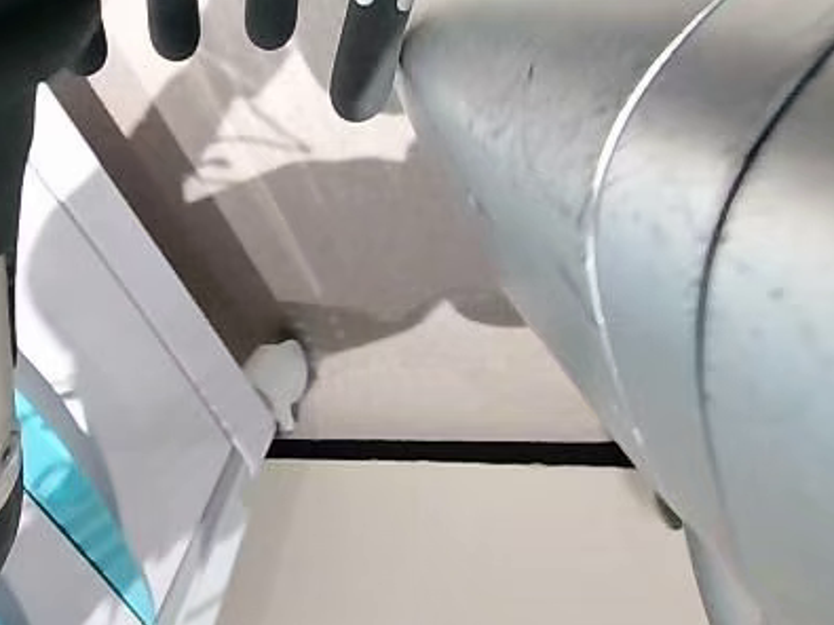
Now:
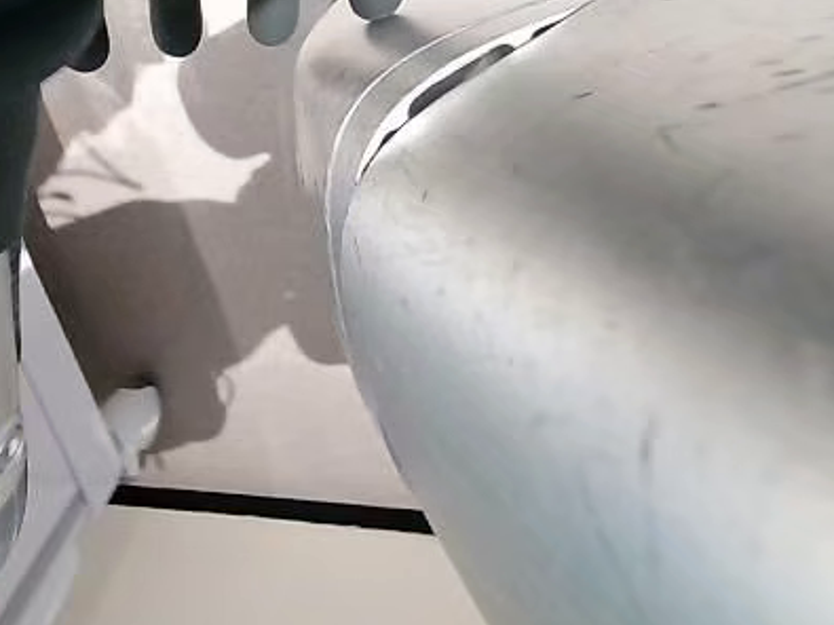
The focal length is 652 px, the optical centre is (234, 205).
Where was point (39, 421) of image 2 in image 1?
[180, 384]
